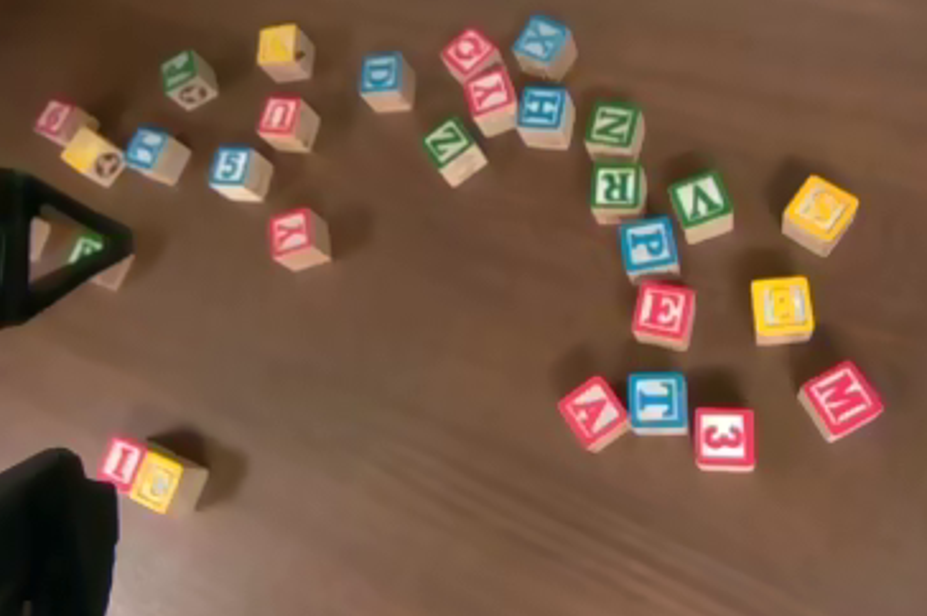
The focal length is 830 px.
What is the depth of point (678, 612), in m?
0.442
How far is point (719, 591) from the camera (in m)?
0.441
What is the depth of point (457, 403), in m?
0.517
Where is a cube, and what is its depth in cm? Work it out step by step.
Pixel: (594, 413)
Endpoints: (578, 388), (613, 441)
Span in pixels = √((613 − 578)² + (441 − 388)²) = 64 px
Actual span ≈ 3.4 cm
Depth = focal length × actual span / span in pixels = 830 × 3.4 / 64 = 44.1 cm
